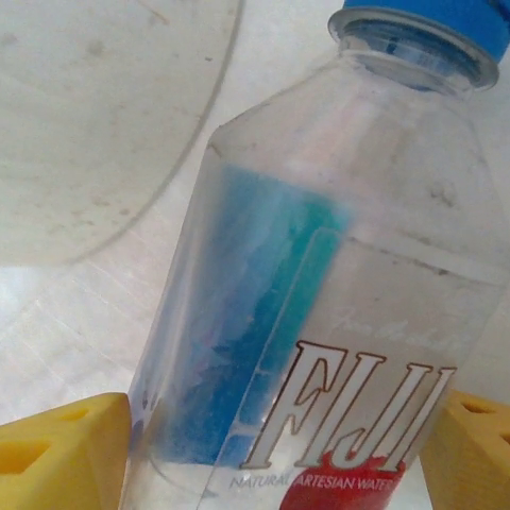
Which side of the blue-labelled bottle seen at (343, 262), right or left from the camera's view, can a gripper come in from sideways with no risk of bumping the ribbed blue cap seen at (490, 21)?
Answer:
Left.
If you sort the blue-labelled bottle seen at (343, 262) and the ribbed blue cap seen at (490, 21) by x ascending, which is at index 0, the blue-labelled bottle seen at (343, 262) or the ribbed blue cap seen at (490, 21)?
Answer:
The blue-labelled bottle.
